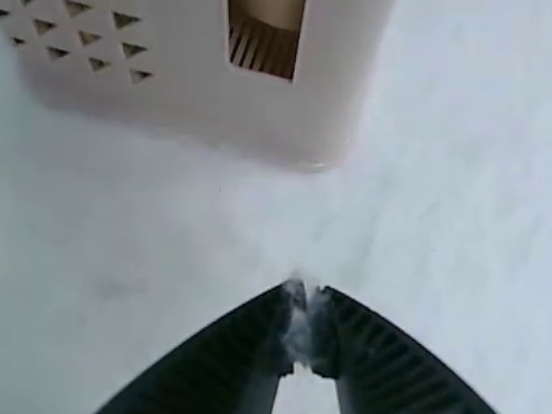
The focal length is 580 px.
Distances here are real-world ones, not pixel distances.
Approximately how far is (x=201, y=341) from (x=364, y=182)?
15.7 cm

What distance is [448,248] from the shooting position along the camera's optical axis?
0.817 feet

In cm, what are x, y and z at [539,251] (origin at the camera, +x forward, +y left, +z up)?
(25.2, -11.7, -2.0)

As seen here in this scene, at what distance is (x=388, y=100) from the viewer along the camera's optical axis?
0.277 m

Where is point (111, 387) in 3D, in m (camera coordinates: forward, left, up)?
(0.219, 0.059, -0.065)

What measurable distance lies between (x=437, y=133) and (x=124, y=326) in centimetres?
16.1

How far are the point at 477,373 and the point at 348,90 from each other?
123 mm

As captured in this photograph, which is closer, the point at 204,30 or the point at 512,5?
the point at 204,30

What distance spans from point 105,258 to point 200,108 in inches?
2.80

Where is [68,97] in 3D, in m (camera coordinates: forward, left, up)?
(0.263, 0.089, 0.047)

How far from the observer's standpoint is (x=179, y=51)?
21.4 centimetres

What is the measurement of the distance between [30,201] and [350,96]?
5.26 inches

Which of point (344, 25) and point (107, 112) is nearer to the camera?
point (344, 25)

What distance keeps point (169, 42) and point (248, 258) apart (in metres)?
0.089

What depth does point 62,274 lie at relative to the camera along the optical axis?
23.4 centimetres

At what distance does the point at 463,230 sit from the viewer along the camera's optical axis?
0.253 m

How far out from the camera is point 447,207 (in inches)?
10.11

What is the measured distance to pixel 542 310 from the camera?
0.241m

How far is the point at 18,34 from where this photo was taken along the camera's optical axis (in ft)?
0.768

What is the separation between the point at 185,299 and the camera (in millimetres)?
233

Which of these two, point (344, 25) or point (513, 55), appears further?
point (513, 55)
